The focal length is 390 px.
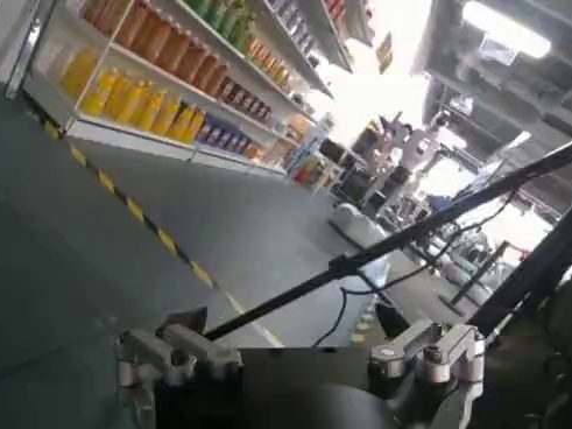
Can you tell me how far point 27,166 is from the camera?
1257 mm

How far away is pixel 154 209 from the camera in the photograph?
1602mm

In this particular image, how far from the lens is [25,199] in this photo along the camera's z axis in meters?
1.082

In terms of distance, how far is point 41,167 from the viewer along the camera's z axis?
4.303ft

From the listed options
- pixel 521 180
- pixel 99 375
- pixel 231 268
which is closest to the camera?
pixel 521 180

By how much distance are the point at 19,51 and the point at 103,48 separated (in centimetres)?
34.4

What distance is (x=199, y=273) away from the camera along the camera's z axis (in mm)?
1361

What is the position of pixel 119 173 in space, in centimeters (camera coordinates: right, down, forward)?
(-74.0, -18.3, 169.3)

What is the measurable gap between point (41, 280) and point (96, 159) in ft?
3.123

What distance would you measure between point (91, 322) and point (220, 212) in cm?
130.4

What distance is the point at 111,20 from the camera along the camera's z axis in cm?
150.8

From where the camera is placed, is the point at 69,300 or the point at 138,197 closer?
the point at 69,300

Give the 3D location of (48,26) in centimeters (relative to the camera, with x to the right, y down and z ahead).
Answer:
(-97.3, -76.8, 155.3)

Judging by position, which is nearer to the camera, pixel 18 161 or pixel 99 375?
pixel 99 375

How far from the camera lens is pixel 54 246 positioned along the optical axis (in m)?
0.982

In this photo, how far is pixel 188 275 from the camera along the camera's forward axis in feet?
4.232

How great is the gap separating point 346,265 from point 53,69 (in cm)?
157.7

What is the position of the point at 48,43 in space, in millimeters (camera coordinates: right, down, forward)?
(-989, -709, 1578)

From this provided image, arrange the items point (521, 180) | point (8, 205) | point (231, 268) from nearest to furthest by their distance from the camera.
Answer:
1. point (521, 180)
2. point (8, 205)
3. point (231, 268)

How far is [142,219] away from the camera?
56.77 inches

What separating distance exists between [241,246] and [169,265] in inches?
24.07

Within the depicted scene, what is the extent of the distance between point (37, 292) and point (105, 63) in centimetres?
113.9

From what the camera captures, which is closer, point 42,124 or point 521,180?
point 521,180
